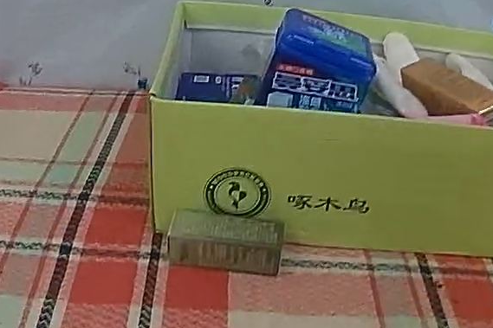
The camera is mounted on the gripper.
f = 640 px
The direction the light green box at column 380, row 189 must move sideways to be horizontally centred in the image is left.
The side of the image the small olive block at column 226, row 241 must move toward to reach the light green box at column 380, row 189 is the right.
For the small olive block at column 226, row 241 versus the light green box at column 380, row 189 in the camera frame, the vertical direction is down.
